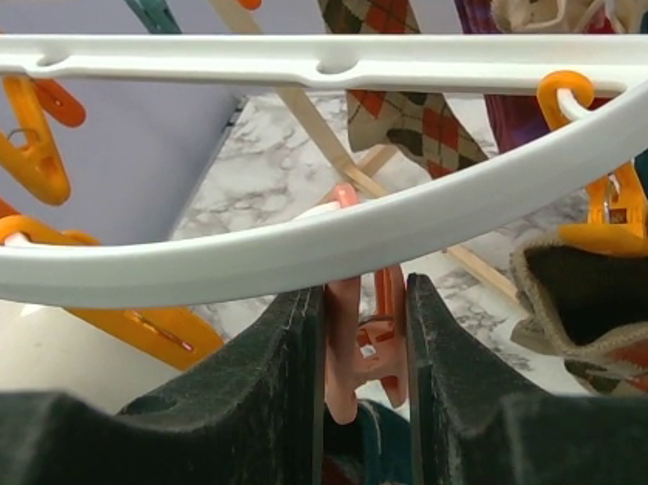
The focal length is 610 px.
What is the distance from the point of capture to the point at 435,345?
0.317 ft

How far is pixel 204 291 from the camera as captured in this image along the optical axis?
119 millimetres

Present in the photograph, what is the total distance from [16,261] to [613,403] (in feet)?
0.402

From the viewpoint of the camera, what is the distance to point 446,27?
699mm

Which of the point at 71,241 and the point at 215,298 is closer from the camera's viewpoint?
the point at 215,298

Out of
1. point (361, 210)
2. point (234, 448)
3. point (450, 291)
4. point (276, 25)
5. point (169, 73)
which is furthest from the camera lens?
point (276, 25)

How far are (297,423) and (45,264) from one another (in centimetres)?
5.9

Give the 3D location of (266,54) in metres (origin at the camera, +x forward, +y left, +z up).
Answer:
(0.167, 0.016, 0.052)

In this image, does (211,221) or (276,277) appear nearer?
(276,277)

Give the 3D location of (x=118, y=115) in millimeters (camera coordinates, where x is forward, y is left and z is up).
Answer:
(872, 286, 180)

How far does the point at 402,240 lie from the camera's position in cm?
11.1

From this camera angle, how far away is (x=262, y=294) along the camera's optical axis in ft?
0.389

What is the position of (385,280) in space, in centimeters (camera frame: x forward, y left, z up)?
(14.1, -1.5, -0.9)

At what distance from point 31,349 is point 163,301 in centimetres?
48.0

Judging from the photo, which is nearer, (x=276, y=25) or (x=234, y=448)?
(x=234, y=448)

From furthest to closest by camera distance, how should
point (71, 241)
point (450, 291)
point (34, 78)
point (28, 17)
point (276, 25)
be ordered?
point (276, 25)
point (28, 17)
point (450, 291)
point (34, 78)
point (71, 241)

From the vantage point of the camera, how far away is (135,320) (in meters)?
0.175

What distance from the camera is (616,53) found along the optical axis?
0.125 meters

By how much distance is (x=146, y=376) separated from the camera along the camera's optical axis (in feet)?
1.925

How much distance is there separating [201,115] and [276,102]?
128 millimetres

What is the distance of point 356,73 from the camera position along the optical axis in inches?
5.97

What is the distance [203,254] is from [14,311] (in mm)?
512

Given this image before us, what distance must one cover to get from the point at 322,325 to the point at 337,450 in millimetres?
47
